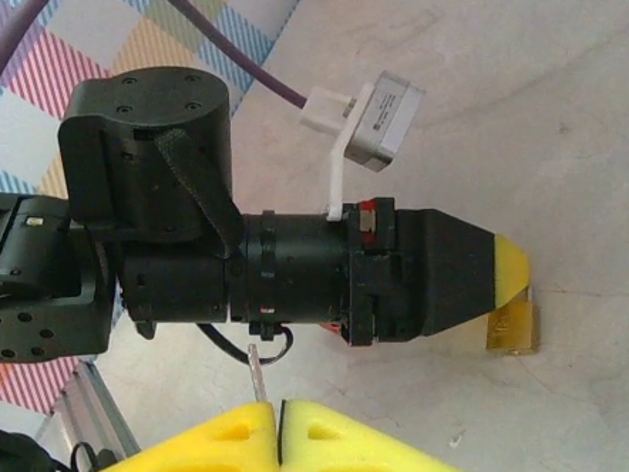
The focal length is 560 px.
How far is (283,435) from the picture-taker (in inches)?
3.06

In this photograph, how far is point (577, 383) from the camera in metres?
0.26

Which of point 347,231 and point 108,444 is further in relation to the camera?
point 108,444

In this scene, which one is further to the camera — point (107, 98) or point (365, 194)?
point (365, 194)

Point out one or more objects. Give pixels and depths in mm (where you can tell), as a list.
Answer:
- small brass padlock (514,327): 287 mm
- thin metal key (255,374)

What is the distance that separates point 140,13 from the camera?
70.4 centimetres

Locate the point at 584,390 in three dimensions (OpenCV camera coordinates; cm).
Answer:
(12.0, 6.9, 26.0)

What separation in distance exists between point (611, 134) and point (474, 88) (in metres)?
0.12

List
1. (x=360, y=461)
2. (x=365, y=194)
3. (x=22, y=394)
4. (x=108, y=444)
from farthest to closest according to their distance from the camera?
(x=22, y=394) > (x=108, y=444) > (x=365, y=194) > (x=360, y=461)

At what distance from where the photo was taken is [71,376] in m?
0.73

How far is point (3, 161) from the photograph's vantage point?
0.64 metres

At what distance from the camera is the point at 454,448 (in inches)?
11.46

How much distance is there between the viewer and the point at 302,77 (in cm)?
64.2

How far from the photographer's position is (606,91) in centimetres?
32.8

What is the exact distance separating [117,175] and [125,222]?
0.077ft

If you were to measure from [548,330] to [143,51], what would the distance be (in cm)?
61.8

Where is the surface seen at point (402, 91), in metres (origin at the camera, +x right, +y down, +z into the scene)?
(0.043, -0.071, 0.278)

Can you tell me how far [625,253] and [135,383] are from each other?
0.48 m
